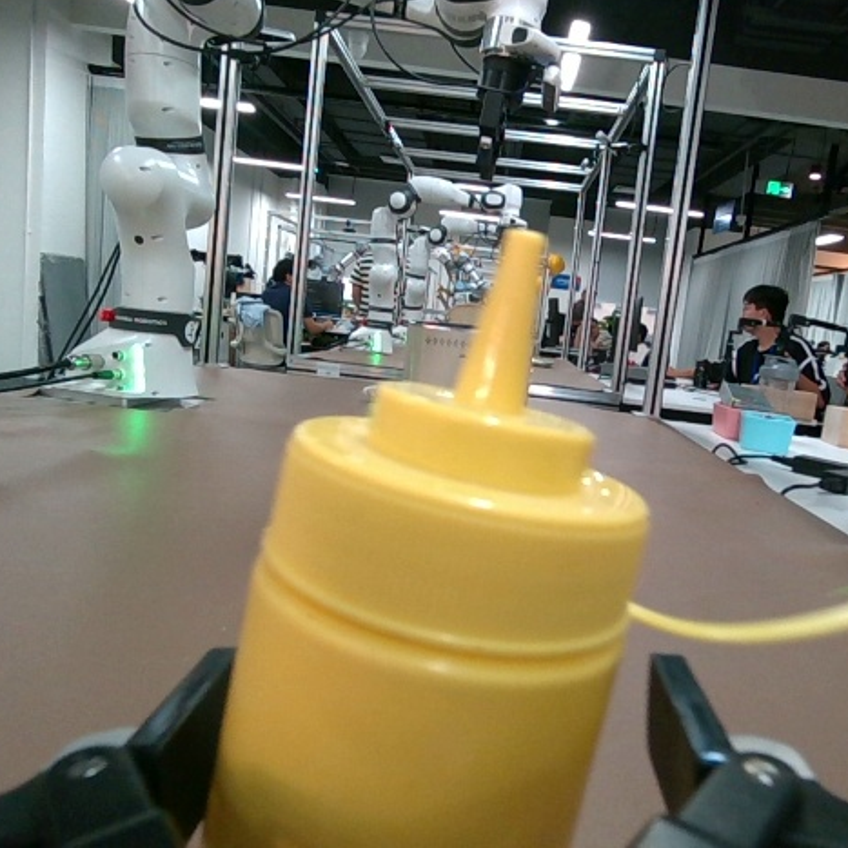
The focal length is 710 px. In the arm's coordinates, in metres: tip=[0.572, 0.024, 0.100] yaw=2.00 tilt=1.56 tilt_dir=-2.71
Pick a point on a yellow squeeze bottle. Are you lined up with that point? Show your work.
Yellow squeeze bottle: at (443, 583)
Spot straight below the gripper: below the image
Error right in the image ≈ -0.003 m
Error up in the image ≈ -0.059 m (measured parallel to the ground, though from here the point appears above the landing spot)
Image right, in the arm's axes = (cos(yaw), sin(yaw)) = (cos(2.00), sin(2.00)) = (-0.416, 0.909)
Image up, in the arm's axes = (-sin(yaw), cos(yaw)) = (-0.909, -0.416)
Move = error right × image right + error up × image up = -0.003 × (-0.416, 0.909) + (-0.059) × (-0.909, -0.416) = (0.055, 0.022) m
Target = tip + move = (0.572, 0.024) + (0.055, 0.022) = (0.627, 0.046) m
Length of the move = √(0.055² + 0.022²) = 0.059 m
Lined up (within 0.02 m)? 0.059 ≥ 0.02, so no
